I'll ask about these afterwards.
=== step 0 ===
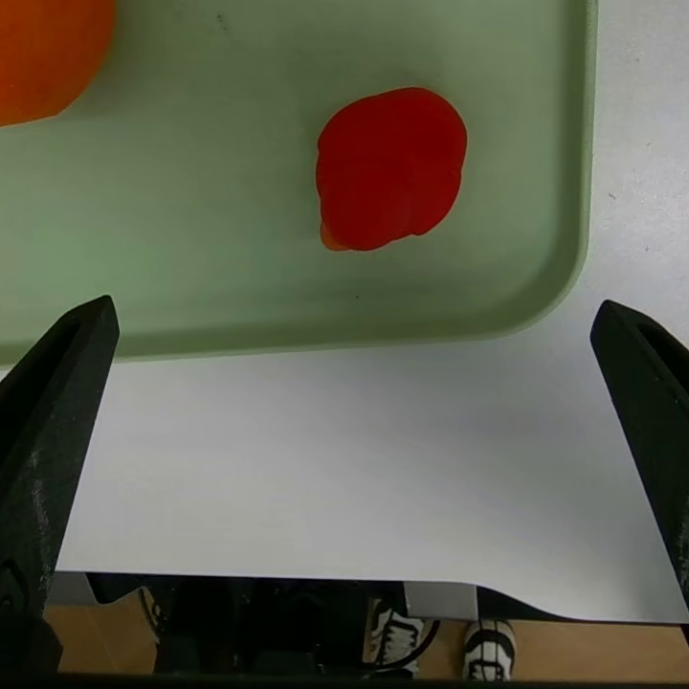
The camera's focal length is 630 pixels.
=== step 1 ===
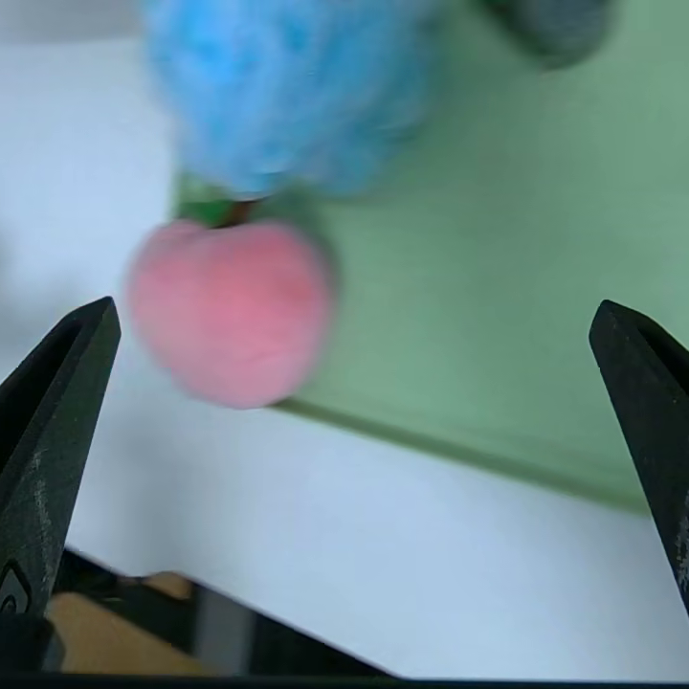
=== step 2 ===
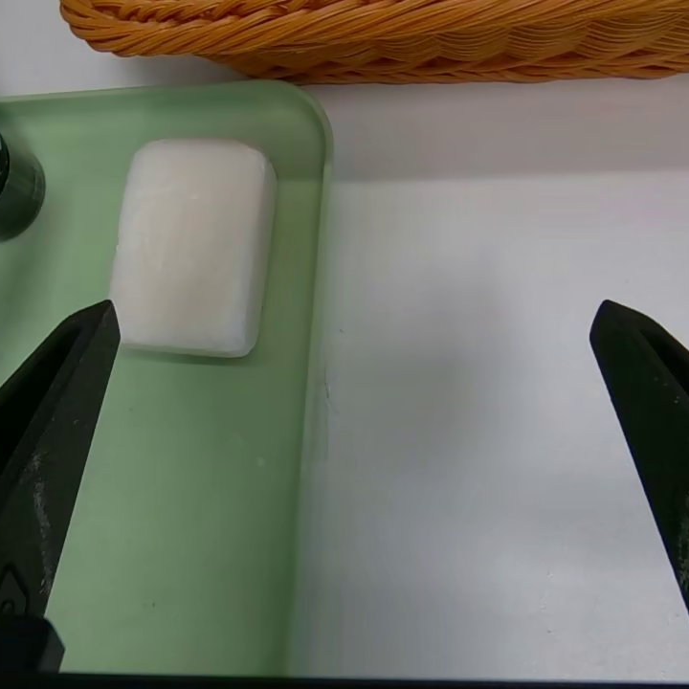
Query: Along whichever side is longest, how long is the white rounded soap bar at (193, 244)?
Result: 8.6 cm
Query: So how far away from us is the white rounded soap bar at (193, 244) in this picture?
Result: 23.9 cm
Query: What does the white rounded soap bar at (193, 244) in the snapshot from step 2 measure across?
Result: 6.0 cm
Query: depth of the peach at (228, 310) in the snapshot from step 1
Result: 30.4 cm
